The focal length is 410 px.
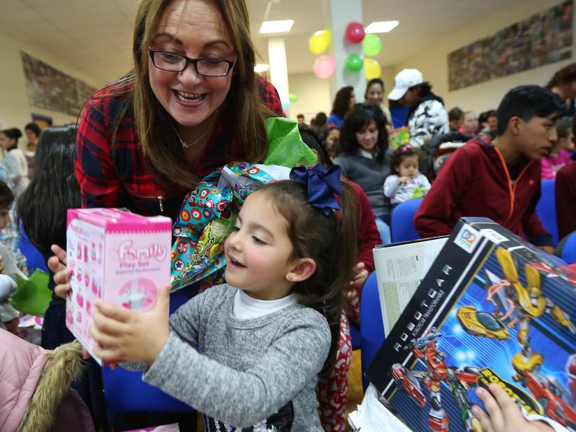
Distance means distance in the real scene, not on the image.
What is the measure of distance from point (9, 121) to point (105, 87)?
727 cm

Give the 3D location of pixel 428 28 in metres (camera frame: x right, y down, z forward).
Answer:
(3.23, -4.38, 10.08)

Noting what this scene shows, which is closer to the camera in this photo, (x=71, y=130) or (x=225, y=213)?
(x=225, y=213)

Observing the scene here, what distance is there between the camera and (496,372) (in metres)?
0.69

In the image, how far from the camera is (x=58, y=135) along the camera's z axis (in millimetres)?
1549

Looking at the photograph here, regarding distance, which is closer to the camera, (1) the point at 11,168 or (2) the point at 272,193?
(2) the point at 272,193

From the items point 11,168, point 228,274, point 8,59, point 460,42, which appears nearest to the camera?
point 228,274

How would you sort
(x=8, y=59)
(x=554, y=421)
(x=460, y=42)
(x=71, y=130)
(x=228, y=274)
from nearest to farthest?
(x=554, y=421) < (x=228, y=274) < (x=71, y=130) < (x=8, y=59) < (x=460, y=42)

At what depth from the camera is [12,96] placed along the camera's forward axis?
7.03 meters

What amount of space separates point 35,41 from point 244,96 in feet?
27.9

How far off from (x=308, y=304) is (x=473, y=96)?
11.1 metres

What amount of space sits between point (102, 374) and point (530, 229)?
6.64 feet

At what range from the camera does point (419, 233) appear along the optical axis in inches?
78.5

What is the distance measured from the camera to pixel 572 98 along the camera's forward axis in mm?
3714

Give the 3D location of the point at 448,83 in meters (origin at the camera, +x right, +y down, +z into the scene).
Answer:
(4.27, -3.54, 11.56)

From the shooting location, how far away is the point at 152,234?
602mm

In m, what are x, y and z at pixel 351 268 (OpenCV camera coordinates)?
(0.15, 0.13, 1.02)

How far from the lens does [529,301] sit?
648 mm

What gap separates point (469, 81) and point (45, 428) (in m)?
11.5

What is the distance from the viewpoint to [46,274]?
1578 millimetres

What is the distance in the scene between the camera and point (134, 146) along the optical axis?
1092 mm

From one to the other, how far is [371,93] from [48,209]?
3.98 m
